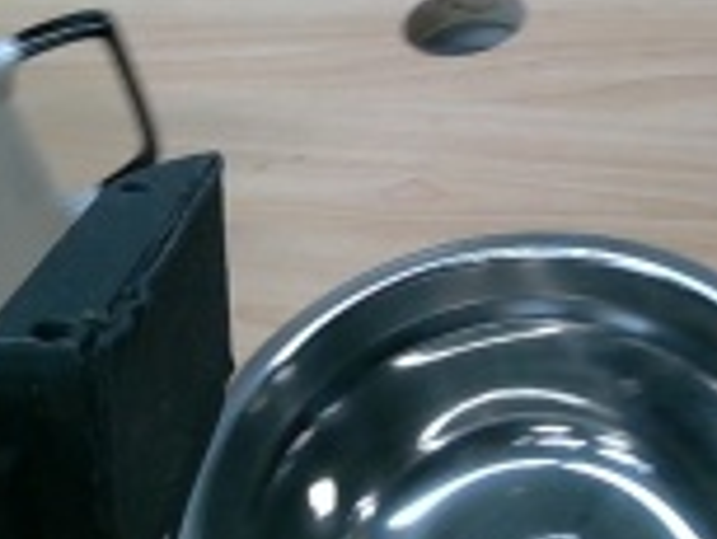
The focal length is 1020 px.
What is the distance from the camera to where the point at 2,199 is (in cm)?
29.5

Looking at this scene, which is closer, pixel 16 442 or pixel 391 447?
pixel 16 442

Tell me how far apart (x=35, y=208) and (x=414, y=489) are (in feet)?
0.476

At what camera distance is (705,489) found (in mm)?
222

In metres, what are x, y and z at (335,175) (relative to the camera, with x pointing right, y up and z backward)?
(-0.008, 0.032, -0.348)

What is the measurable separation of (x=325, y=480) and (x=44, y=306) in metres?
0.168

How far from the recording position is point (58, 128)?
1.328ft

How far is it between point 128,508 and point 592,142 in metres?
0.276

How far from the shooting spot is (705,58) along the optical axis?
1.134 ft

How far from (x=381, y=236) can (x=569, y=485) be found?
11.2 centimetres

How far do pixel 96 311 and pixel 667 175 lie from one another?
0.870 ft

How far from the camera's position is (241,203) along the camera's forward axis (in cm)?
34.9

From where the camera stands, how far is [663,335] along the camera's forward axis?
0.741 feet

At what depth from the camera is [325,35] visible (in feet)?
1.342

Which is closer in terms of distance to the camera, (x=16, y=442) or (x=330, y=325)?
(x=16, y=442)

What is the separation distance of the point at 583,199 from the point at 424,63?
99mm

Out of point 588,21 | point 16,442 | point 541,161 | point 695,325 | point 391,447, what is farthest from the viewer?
point 588,21

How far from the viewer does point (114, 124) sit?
398 mm

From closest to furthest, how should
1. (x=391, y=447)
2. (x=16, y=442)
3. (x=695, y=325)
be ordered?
(x=16, y=442)
(x=695, y=325)
(x=391, y=447)

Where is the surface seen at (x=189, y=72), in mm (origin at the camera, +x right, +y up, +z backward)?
(-68, 80, -413)

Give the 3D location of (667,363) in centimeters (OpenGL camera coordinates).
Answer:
(6.9, -2.1, -22.6)

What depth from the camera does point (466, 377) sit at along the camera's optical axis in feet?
0.803

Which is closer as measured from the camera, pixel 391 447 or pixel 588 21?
pixel 391 447
